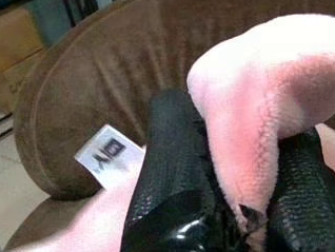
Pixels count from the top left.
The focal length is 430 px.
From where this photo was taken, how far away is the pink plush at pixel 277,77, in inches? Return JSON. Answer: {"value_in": 2.4}
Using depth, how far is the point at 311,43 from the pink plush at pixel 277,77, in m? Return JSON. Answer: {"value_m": 0.007}
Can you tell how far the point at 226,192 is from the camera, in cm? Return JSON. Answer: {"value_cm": 6.2}
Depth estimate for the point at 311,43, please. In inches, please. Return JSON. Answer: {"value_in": 2.4}
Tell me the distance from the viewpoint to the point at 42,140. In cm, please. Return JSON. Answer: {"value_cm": 80.3}
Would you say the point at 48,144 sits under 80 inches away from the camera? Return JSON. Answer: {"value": true}
